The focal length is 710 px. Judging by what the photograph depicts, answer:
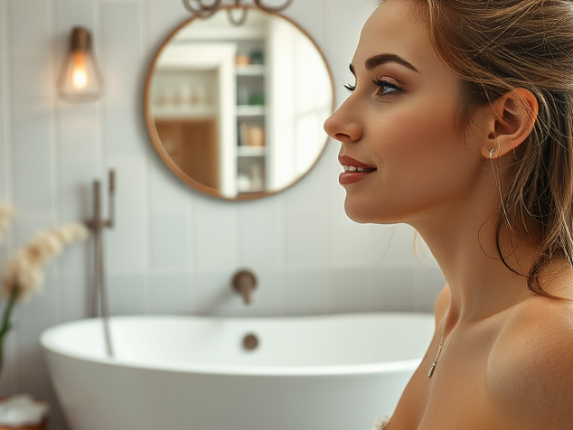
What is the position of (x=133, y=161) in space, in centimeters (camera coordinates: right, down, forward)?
(-62, -22, 286)

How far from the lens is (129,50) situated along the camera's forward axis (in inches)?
112

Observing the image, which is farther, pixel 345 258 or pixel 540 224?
pixel 345 258

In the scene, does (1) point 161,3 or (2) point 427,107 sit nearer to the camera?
(2) point 427,107

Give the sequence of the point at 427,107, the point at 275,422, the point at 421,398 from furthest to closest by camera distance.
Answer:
the point at 275,422 > the point at 421,398 > the point at 427,107

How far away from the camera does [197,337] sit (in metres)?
2.86

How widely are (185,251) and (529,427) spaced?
236 cm

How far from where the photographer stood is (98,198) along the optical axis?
110 inches

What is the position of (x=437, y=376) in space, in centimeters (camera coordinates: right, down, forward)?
(19, 20, 89)

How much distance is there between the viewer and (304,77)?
2917mm

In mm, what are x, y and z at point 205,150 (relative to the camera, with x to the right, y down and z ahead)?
(-333, -265, 2898)

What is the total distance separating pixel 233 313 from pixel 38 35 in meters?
1.38

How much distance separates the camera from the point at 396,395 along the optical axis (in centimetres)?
215

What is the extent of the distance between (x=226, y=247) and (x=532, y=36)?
222 cm

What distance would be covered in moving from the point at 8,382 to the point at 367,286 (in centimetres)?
152

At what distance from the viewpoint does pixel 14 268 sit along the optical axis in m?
2.54

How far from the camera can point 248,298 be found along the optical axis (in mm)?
2818

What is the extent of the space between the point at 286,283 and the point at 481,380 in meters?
2.21

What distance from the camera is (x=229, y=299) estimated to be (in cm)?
295

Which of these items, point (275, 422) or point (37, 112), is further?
point (37, 112)

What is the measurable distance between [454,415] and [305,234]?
7.15 feet

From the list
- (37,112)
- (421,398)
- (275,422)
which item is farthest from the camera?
(37,112)

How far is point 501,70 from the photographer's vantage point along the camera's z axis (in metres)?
0.80
